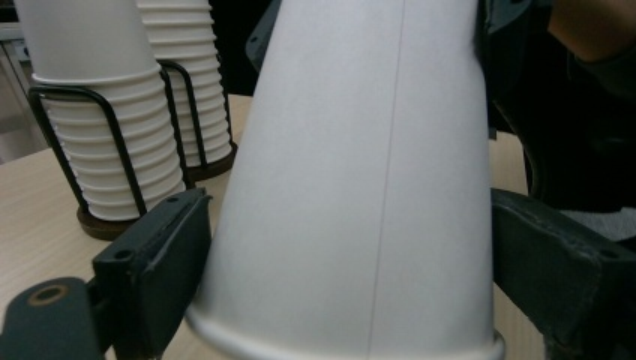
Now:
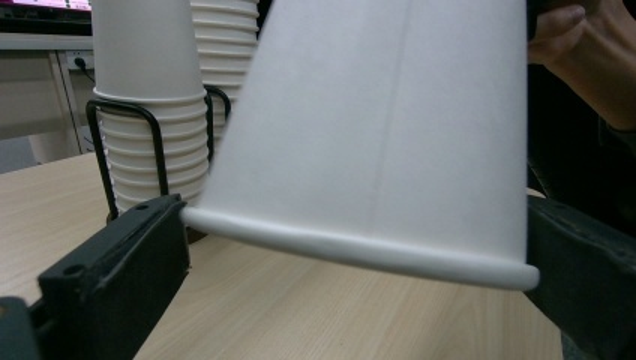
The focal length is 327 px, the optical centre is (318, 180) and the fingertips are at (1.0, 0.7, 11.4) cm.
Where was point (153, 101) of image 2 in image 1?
[102, 81]
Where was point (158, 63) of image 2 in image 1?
[100, 39]
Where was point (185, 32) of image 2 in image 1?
[125, 2]
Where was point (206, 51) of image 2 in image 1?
[153, 22]
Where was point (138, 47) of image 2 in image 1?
[74, 23]
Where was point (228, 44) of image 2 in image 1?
[178, 11]
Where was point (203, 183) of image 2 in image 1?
[172, 164]
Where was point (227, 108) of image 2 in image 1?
[187, 83]
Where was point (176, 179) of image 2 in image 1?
[140, 162]
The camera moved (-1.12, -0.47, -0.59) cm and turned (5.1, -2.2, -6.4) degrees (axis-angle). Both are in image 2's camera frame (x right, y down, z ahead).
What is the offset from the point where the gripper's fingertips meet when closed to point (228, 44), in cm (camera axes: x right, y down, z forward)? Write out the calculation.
Match in image 1: (178, 11)
Lens distortion: small, but the parallax is too slight for a reliable depth
Depth ≈ 30.1 cm
Right of the camera = (x - centre x) * depth / focal length = (228 - 318) * 30.1 / 327 = -8.3 cm
Down from the camera = (y - centre y) * depth / focal length = (44 - 180) * 30.1 / 327 = -12.5 cm
From the fingertips = (right, down, depth) - fingertips = (-8.3, -12.5, 30.1) - (1.0, 0.7, 11.4) = (-9.3, -13.2, 18.7) cm
Between the fingers? no
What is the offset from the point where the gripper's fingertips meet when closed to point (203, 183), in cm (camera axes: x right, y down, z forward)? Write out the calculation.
Match in image 1: (172, 164)
Lens distortion: small
Without the rotation = (172, 164) rotated by (-5.1, 2.2, 6.4) degrees = (188, 178)
Parallax in x = 188 - 203 = -15 px
Pixels from centre = 188 - 318 = -130 px
Depth = (focal length * move right - pixels from centre * move ahead) / parallax = (327 * (-1.12) - (-130) * (-0.59)) / (-15) = (-366.24 - 76.7) / (-15) = -442.94 / (-15) = 29.5 cm
Right of the camera = (x - centre x) * depth / focal length = (203 - 318) * 29.5 / 327 = -10.4 cm
Down from the camera = (y - centre y) * depth / focal length = (183 - 180) * 29.5 / 327 = 0.3 cm
From the fingertips = (right, down, depth) - fingertips = (-10.4, 0.3, 29.5) - (1.0, 0.7, 11.4) = (-11.4, -0.4, 18.1) cm
Between the fingers? no
